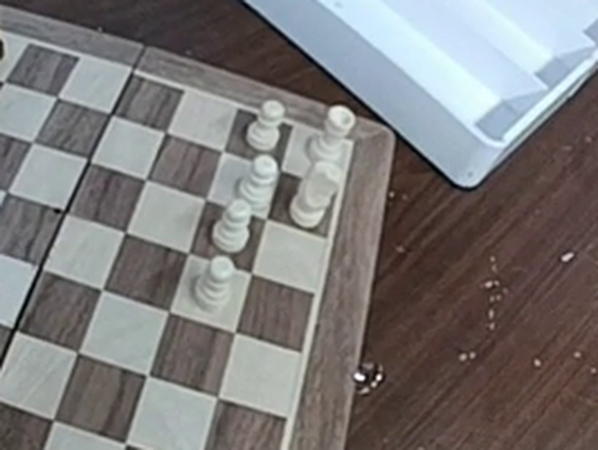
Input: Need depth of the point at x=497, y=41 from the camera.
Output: 18.7 inches
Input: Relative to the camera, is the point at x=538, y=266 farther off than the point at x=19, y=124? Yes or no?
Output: yes
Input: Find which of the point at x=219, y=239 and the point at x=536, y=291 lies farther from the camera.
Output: the point at x=536, y=291
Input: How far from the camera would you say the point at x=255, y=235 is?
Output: 13.7 inches
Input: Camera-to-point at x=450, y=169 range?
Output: 16.7 inches
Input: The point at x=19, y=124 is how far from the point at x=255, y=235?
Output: 5.0 inches
